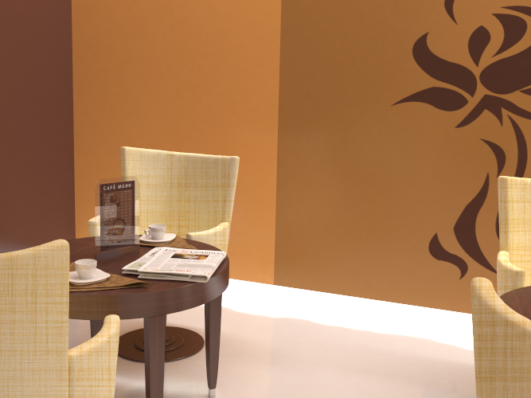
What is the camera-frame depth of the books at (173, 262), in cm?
281.6
